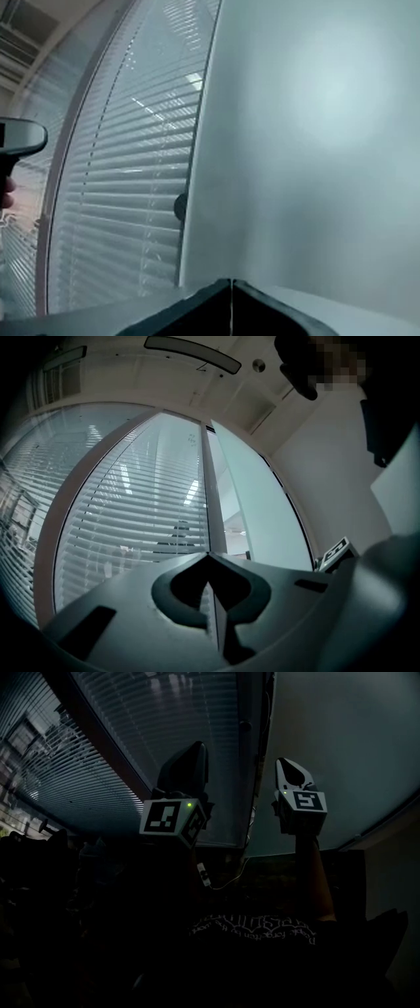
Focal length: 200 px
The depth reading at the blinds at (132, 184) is 0.308 m.
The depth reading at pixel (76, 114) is 0.474 m.
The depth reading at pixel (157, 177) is 0.282 m.
